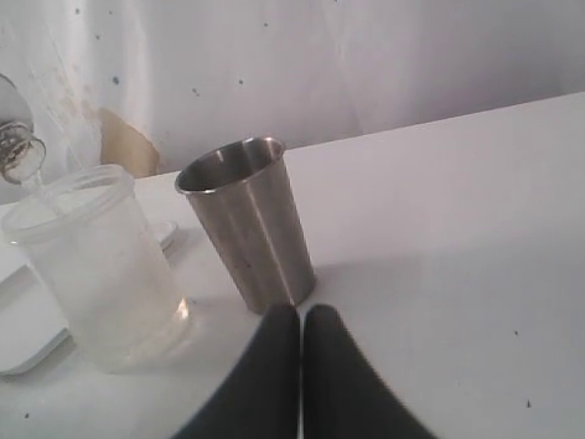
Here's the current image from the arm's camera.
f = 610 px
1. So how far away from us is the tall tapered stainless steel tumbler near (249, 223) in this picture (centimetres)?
I'd say 43.6 centimetres.
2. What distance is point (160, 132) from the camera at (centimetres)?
Maybe 90.0 centimetres.
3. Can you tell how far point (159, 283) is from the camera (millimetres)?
Depth: 485 millimetres.
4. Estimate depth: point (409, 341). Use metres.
It's roughly 0.408 metres from the lens.
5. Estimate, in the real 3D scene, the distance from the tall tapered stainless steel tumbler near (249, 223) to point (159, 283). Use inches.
It's about 4.0 inches.
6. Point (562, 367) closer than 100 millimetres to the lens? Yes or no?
no
